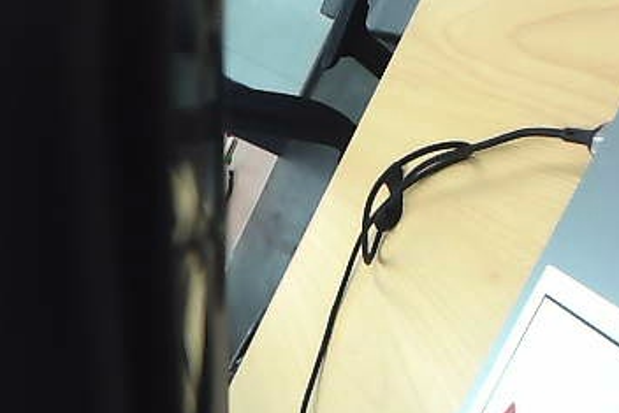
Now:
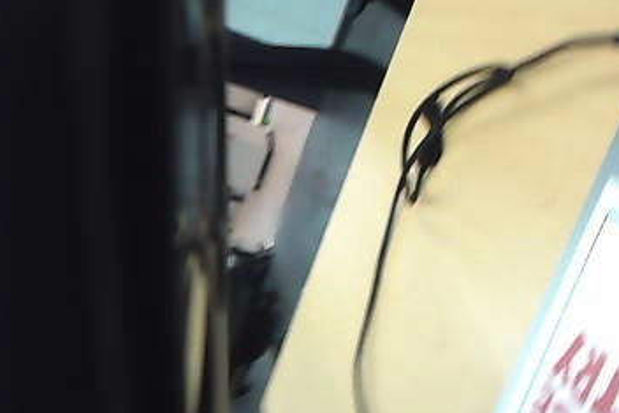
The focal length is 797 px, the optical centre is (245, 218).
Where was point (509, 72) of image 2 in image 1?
[468, 150]
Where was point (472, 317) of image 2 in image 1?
[414, 377]
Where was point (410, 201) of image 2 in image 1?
[366, 260]
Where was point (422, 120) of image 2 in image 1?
[386, 185]
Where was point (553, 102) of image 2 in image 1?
[504, 184]
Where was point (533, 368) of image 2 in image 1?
out of view
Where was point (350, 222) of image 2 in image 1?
[307, 272]
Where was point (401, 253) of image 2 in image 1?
[353, 309]
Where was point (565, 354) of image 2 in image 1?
out of view
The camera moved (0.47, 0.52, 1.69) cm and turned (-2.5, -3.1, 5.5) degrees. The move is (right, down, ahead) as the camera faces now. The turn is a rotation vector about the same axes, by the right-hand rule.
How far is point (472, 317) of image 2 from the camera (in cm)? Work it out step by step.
In image 1: (414, 377)
Lens distortion: small
Without the rotation = (414, 377) rotated by (2.5, 3.1, -5.5) degrees = (471, 324)
Parallax in y = 324 − 317 = 7 px, too small to triangulate
Depth ≈ 34.7 cm
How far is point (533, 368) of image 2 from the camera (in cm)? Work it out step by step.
In image 1: out of view, so can't triangulate
Depth ≈ 24.6 cm
